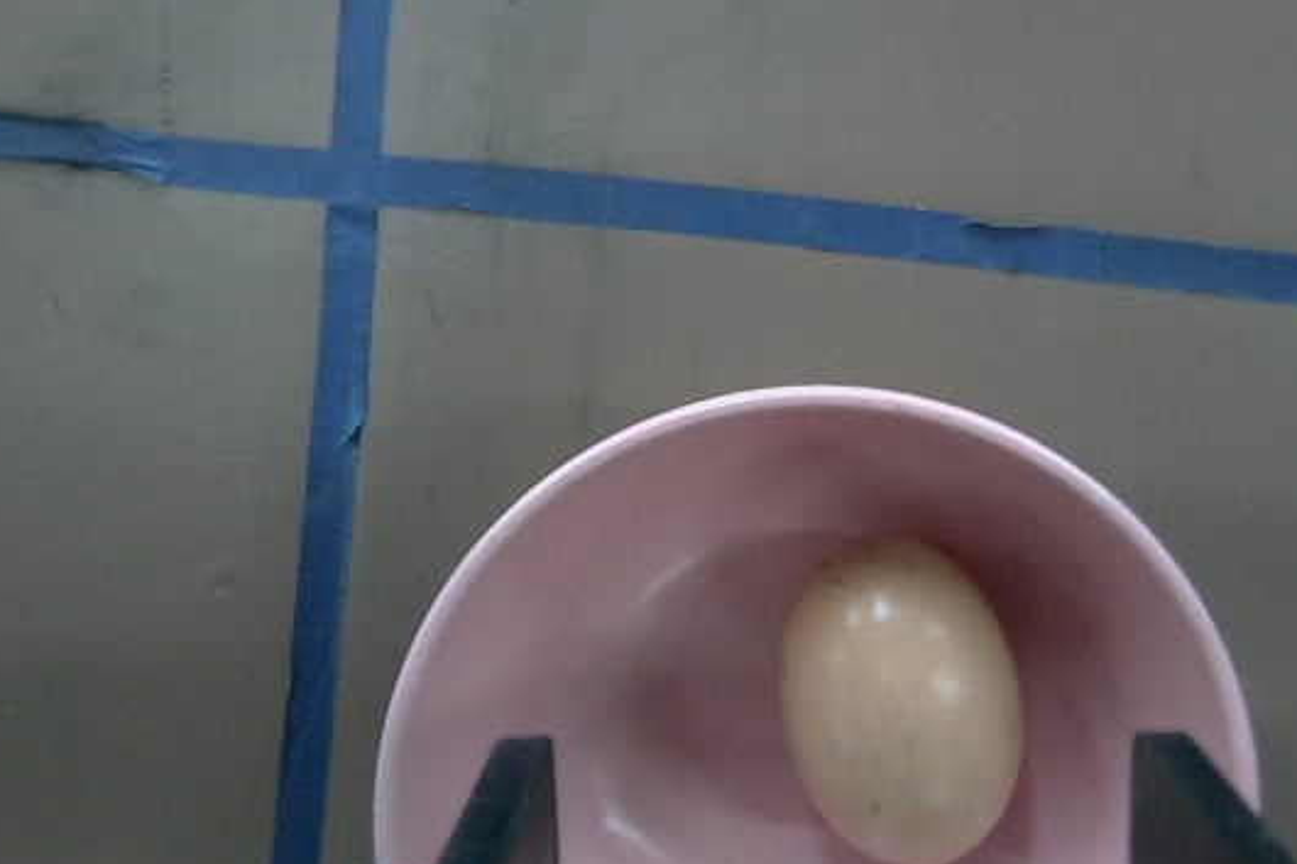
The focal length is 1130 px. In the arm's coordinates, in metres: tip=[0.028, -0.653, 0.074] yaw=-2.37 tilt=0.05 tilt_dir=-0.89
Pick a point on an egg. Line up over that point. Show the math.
Egg: pixel (904, 701)
Where the gripper would land: (822, 696)
Gap right in the picture ~ 0.014 m
Gap up in the picture ~ 0.000 m
Picture right, in the arm's axes = (cos(yaw), sin(yaw)) = (cos(-2.37), sin(-2.37)) = (-0.717, -0.697)
Picture up, in the arm's axes = (-sin(yaw), cos(yaw)) = (0.697, -0.717)
Move = gap right * picture right + gap up * picture up = 0.014 * (-0.717, -0.697) + 0.000 * (0.697, -0.717) = (-0.010, -0.010) m
Target = tip + move = (0.028, -0.653) + (-0.010, -0.010) = (0.018, -0.663) m
Length of the move = sqrt((-0.010)**2 + (-0.010)**2) = 0.014 m
Already lined up (within 0.02 m)? 0.014 < 0.02, so yes
